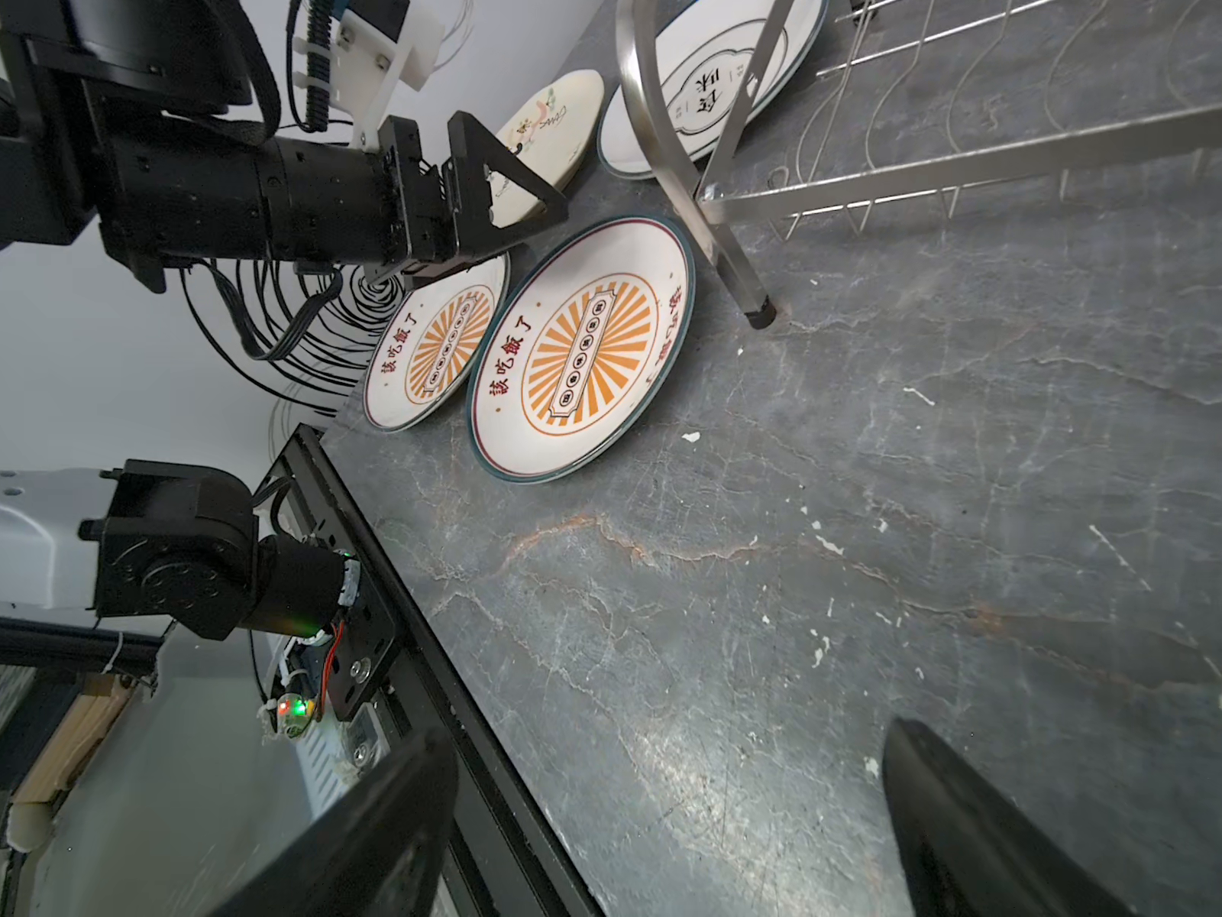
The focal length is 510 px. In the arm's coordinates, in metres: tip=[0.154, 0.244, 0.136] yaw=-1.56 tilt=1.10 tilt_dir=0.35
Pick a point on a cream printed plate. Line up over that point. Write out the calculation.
Cream printed plate: at (579, 348)
Where the gripper would land: (858, 759)
Error right in the image ≈ -0.149 m
Error up in the image ≈ 0.250 m
Image right, in the arm's axes = (cos(yaw), sin(yaw)) = (cos(-1.56), sin(-1.56)) = (0.011, -1.000)
Image up, in the arm's axes = (-sin(yaw), cos(yaw)) = (1.000, 0.011)
Move = error right * image right + error up * image up = -0.149 * (0.011, -1.000) + 0.250 * (1.000, 0.011) = (0.248, 0.152) m
Target = tip + move = (0.154, 0.244) + (0.248, 0.152) = (0.402, 0.396) m
Length of the move = sqrt(0.248^2 + 0.152^2) = 0.291 m
Lined up to begin with (within 0.02 m)? 0.291 >= 0.02, so no
